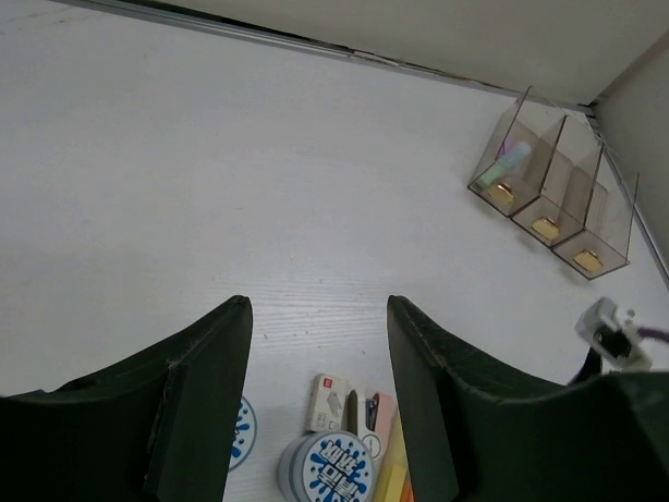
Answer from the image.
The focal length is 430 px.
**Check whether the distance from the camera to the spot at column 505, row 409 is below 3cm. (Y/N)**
N

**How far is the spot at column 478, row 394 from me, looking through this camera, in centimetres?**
6.0cm

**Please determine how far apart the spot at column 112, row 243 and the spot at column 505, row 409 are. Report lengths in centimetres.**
42.9cm

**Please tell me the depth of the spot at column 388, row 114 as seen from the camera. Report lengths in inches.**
25.0in

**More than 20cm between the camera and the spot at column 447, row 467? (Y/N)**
N

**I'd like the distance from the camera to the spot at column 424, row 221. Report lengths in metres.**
0.564m

